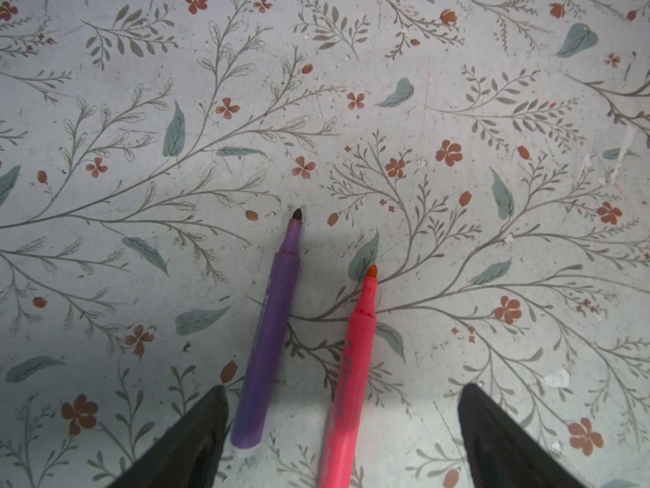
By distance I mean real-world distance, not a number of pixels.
how far between the point at <147, 22> and the point at <87, 263>
Reply in plain English. That's roughly 6.1 inches.
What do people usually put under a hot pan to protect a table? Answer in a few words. A trivet or heatproof mat
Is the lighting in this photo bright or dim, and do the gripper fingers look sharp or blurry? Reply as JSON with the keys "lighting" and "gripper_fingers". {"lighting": "dim", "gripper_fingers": "blurry"}
Quick one: the point at <44, 58> or the uncapped purple pen at <266, 351>, which is farther out from the camera? Reply in plain English. The point at <44, 58> lies farther out.
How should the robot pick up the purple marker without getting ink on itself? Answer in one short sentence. Grip it around the middle of its barrel and keep clear of the exposed tip.
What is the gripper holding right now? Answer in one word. Nothing
Based on this photo, what's the distance between the uncapped purple pen at <266, 351> and the point at <166, 420>? Reply in plain English. That's roughly 2.7 inches.
